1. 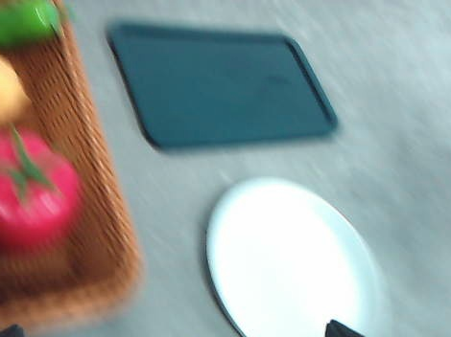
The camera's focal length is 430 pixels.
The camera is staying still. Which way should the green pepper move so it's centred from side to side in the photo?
right

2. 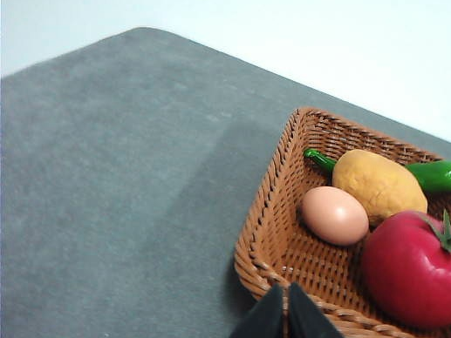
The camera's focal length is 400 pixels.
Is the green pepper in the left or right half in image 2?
right

